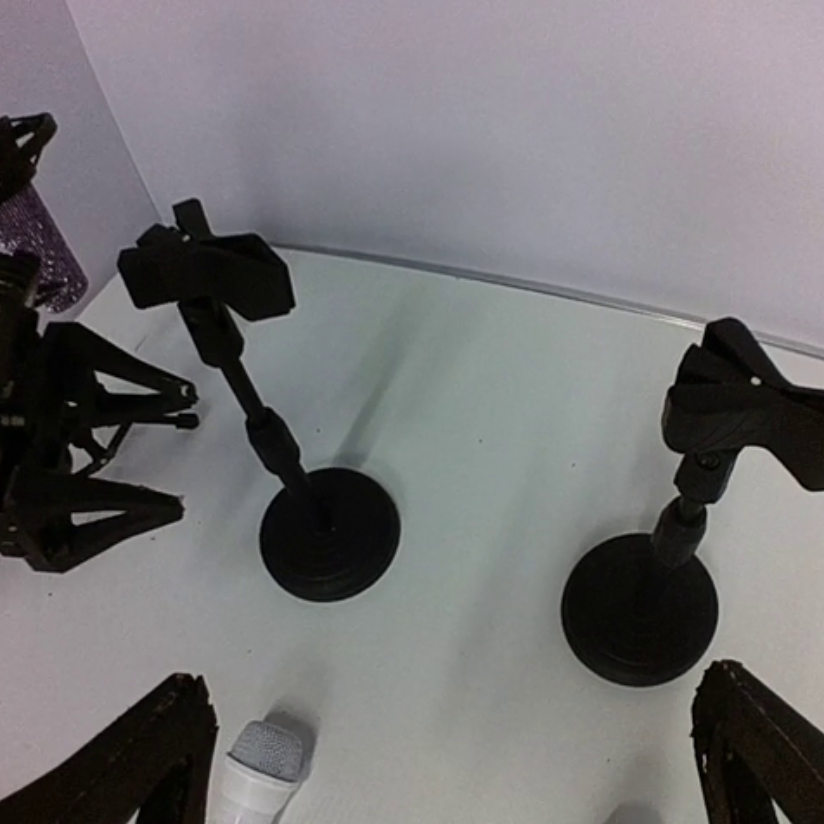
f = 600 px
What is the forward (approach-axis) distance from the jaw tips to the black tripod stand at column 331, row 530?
28.7 cm

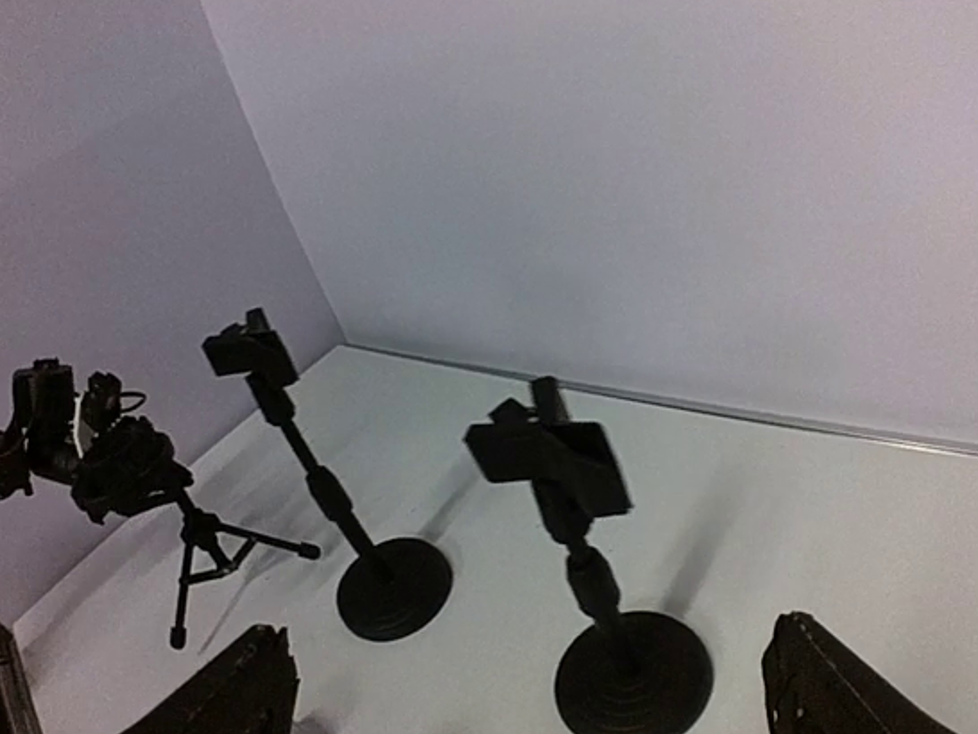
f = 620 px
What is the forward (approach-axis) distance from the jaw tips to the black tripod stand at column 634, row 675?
17.4 cm

